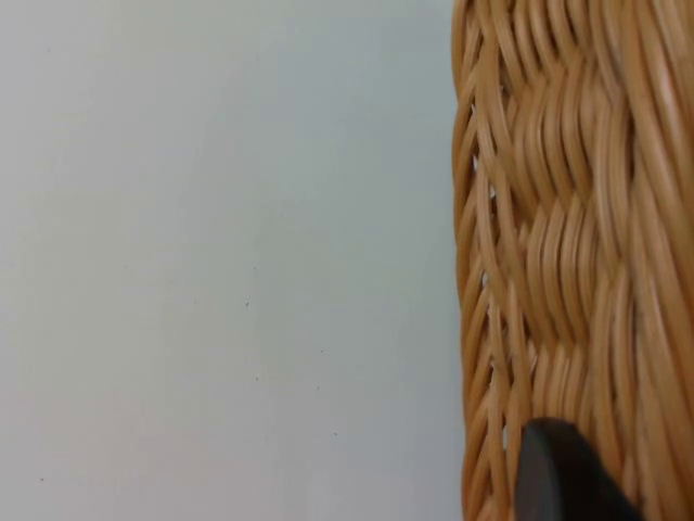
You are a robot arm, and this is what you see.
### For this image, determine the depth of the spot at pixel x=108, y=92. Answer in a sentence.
In this image, the depth of the spot at pixel x=108, y=92 is roughly 0.271 meters.

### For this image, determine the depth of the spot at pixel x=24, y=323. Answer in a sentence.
In this image, the depth of the spot at pixel x=24, y=323 is roughly 0.241 meters.

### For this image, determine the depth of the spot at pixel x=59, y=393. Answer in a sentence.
In this image, the depth of the spot at pixel x=59, y=393 is roughly 0.242 meters.

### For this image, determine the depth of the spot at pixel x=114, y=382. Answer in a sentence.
In this image, the depth of the spot at pixel x=114, y=382 is roughly 0.252 meters.

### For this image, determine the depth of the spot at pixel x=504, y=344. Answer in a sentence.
In this image, the depth of the spot at pixel x=504, y=344 is roughly 0.139 meters.

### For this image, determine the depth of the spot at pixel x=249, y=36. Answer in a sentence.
In this image, the depth of the spot at pixel x=249, y=36 is roughly 0.306 meters.

